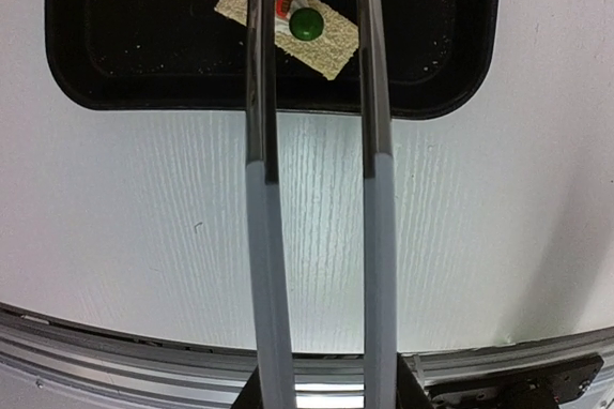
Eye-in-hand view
(1) With depth held fixed, what translation aligns the gripper with the black tray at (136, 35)? Reply in plain English.
Solution: The sideways and vertical offset from the gripper's axis to the black tray is 110 mm to the left and 85 mm up.
(2) How much more forward travel do the fingers need to be level with the black tray? Reply in plain English.
Solution: For the fingertips to be even with the black tray, the arm must advance 135 mm.
